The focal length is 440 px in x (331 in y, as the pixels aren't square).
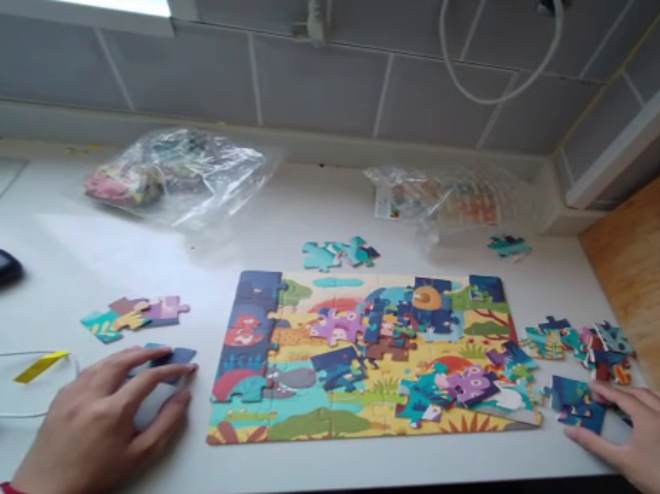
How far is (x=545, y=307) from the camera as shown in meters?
0.505

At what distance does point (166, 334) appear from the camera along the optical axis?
478mm

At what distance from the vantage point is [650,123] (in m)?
0.419

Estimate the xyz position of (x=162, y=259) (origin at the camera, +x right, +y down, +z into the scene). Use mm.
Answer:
(-184, 21, 555)

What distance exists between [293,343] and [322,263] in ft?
0.439

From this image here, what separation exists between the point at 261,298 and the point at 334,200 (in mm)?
213

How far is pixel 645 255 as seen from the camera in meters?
0.458

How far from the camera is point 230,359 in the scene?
1.493 feet

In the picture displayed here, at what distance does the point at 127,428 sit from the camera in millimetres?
372

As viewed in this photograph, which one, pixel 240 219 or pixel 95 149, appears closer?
pixel 240 219

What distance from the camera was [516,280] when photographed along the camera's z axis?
535mm

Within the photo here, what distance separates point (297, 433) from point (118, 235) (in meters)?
0.364

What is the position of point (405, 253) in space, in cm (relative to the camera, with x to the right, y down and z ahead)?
(9.9, 1.1, 55.4)

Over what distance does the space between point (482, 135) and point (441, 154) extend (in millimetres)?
66

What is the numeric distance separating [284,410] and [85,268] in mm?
295

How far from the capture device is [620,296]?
0.492 meters

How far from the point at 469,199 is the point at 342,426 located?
0.352 metres

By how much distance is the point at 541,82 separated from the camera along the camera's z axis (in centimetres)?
51.8

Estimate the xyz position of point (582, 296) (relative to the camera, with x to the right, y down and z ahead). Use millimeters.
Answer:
(327, 85, 519)
